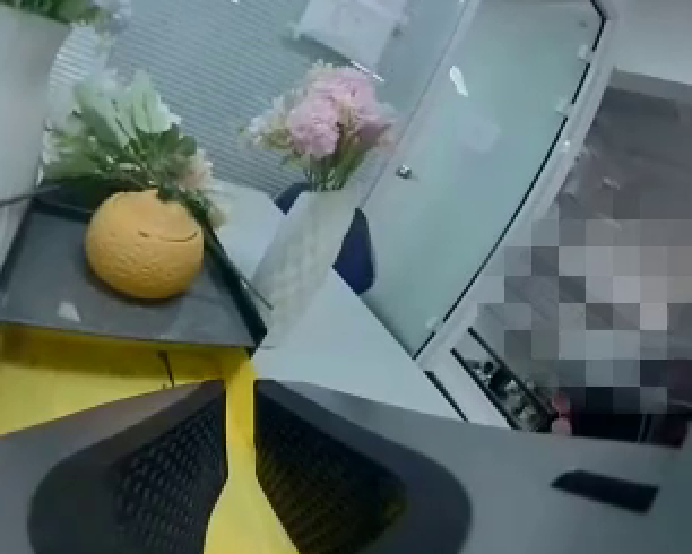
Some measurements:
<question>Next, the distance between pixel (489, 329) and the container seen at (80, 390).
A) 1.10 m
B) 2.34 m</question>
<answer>B)</answer>
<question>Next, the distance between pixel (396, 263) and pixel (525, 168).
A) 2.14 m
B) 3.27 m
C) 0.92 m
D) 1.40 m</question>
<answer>C)</answer>
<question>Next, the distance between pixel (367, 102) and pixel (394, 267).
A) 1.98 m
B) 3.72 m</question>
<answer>A)</answer>
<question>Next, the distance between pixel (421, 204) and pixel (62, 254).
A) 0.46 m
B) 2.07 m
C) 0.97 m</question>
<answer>B)</answer>
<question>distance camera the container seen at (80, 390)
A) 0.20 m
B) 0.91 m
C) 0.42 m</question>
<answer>A)</answer>
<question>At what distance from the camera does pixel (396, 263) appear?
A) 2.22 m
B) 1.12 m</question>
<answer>A)</answer>
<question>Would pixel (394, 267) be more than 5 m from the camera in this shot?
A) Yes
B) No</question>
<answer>B)</answer>
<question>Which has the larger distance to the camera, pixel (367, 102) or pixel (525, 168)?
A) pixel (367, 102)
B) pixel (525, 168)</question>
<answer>B)</answer>
